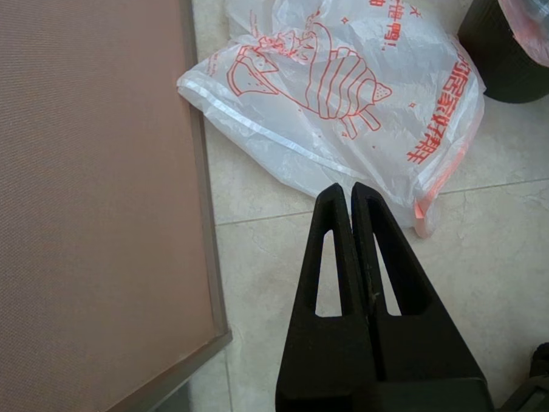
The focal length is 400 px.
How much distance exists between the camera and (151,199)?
1.543ft

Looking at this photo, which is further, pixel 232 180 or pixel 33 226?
pixel 232 180

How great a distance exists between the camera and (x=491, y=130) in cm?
65.7

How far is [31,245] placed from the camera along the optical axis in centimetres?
30.0

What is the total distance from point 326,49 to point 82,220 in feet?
1.329

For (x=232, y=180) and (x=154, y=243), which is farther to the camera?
(x=232, y=180)

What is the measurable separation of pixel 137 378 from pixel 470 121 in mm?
512

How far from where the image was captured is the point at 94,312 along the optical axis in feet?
1.157

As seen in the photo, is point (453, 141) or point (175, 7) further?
point (175, 7)

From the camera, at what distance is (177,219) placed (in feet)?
1.744

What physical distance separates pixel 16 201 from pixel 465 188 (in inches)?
24.15

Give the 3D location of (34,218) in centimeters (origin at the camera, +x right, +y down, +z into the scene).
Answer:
(-17.3, 0.9, 30.7)

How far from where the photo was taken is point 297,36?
606 mm

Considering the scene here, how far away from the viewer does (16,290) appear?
283mm

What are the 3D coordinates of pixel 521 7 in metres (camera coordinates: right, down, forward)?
(0.281, -0.226, 0.428)

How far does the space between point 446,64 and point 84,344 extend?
539 millimetres

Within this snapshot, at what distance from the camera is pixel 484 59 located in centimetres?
59.3
